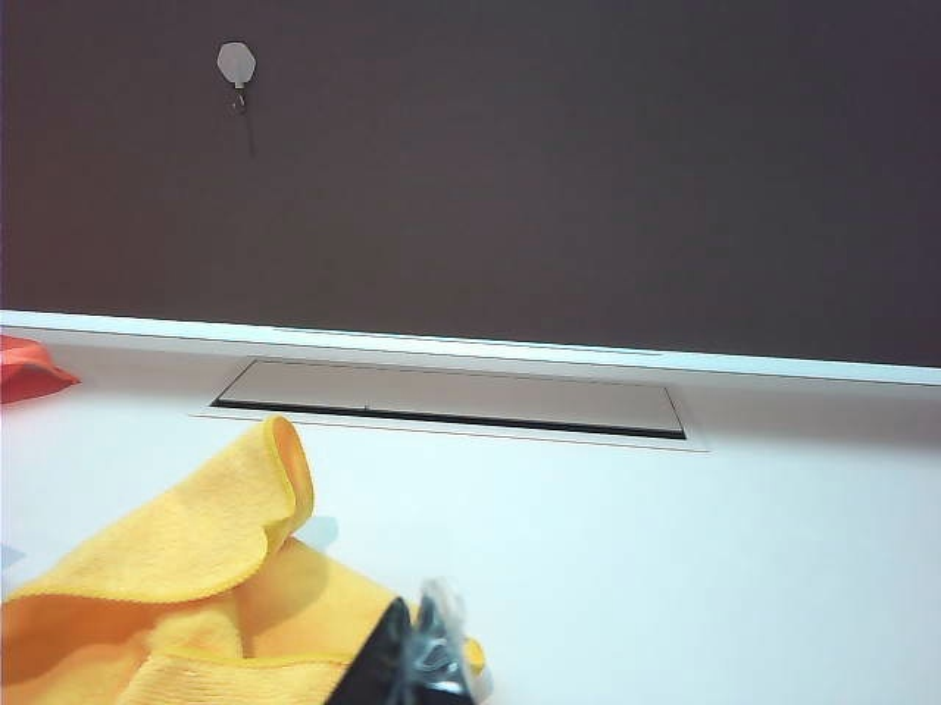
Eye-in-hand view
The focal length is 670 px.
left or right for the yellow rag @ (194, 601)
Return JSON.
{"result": "left"}
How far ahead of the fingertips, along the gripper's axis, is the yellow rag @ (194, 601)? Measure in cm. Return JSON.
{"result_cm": 12.8}
